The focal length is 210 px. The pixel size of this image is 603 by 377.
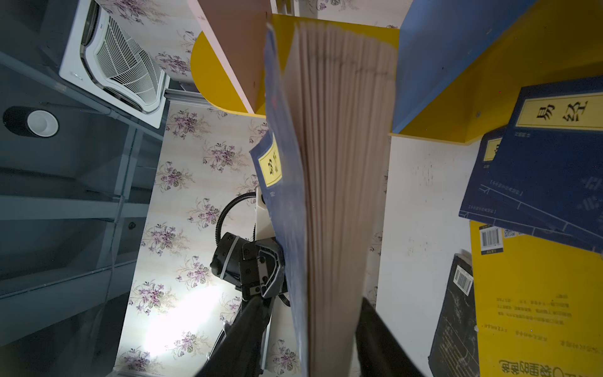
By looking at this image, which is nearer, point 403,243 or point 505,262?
point 505,262

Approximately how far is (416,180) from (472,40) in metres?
0.41

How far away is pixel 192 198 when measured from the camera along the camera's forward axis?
0.87 m

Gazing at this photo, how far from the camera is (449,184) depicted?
1.400ft

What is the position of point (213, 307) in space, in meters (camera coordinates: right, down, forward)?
(-0.360, 0.440, 0.822)

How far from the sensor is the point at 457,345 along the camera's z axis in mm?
327

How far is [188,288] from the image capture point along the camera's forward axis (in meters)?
0.83

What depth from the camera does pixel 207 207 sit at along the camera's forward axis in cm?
86.9

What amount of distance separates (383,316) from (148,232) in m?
0.93

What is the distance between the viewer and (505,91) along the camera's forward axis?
0.31m

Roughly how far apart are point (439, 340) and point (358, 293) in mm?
427

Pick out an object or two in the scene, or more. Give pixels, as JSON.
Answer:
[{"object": "air-conditioning cassette", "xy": [124, 62]}, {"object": "downlight", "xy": [41, 122]}]

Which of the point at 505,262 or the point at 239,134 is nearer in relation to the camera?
the point at 505,262

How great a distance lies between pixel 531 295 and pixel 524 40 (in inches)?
12.17

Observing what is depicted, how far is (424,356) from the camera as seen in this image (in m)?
0.44

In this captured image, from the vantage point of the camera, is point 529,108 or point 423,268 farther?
point 423,268

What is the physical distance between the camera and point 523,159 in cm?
24.7

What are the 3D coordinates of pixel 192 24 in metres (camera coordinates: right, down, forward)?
(-0.328, -0.442, 0.611)
